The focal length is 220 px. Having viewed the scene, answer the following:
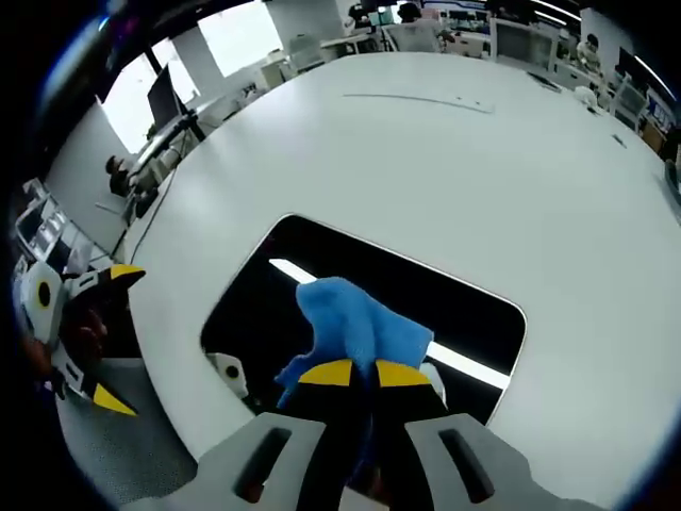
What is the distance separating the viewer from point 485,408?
0.097 meters

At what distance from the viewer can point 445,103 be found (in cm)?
28.6

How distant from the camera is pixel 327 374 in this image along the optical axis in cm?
8.9

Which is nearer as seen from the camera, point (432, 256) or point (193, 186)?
point (432, 256)

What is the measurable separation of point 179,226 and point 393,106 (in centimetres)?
40.7

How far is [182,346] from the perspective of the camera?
17.4 centimetres

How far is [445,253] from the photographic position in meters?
0.161

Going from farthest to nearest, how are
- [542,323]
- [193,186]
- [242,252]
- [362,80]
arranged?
[362,80], [193,186], [242,252], [542,323]

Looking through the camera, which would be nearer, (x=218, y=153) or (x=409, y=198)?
(x=409, y=198)

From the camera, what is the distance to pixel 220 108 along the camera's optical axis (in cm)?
325.8

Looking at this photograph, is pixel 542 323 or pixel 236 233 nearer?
pixel 542 323

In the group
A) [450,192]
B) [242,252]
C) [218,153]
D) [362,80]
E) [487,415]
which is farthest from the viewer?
[362,80]

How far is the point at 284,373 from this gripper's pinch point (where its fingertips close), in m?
0.059

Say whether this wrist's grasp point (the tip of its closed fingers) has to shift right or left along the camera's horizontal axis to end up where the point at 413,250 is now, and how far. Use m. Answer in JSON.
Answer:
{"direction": "right", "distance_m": 0.034}

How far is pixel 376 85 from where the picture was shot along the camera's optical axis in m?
0.385

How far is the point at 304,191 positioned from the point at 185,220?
9.04 inches

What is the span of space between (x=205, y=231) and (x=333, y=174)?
0.610ft

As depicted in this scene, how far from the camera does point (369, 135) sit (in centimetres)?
26.6

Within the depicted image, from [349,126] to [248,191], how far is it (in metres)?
0.174

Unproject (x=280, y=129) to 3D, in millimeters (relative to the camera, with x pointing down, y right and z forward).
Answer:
(-248, -140, 356)

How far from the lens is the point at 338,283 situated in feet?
0.413

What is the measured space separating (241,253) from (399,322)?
0.174 m

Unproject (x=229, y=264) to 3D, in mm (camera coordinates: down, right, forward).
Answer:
(4, -131, 210)

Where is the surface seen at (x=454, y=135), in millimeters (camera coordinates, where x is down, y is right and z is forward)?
(-158, 127, 233)

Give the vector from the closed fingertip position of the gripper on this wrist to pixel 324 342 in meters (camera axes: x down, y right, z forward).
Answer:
(-0.011, -0.028, -0.011)

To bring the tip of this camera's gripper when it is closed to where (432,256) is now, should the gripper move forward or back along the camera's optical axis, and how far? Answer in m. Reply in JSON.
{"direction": "forward", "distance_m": 0.035}

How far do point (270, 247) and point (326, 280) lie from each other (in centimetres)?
9.7
